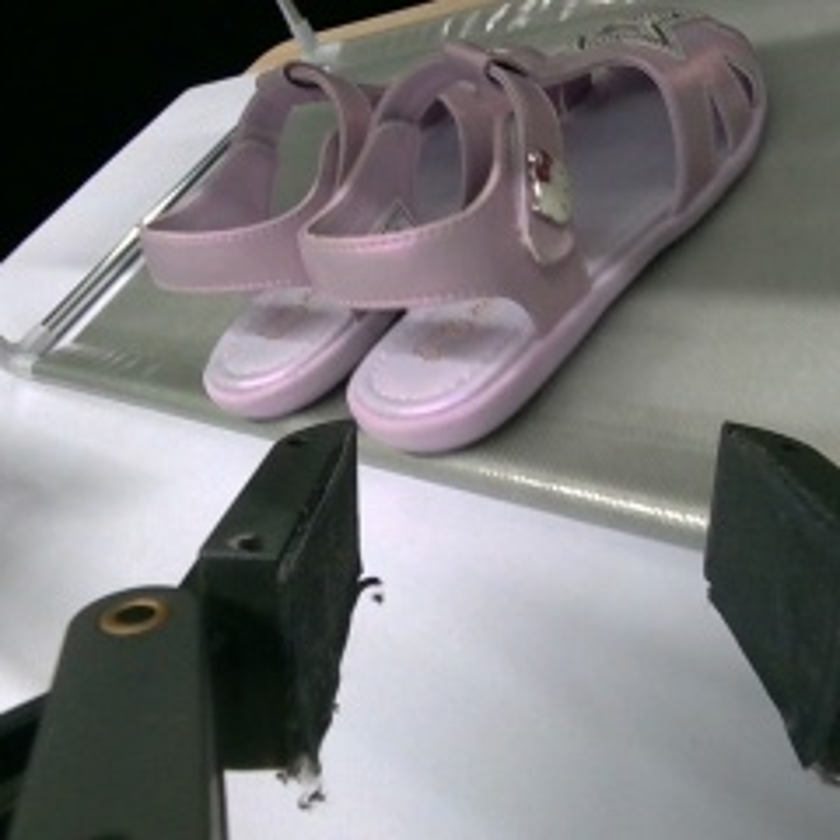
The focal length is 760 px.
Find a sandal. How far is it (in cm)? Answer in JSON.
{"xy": [635, 110], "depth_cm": 25.6}
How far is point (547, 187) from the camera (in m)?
0.170
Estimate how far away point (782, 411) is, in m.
0.167
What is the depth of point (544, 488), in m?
0.178
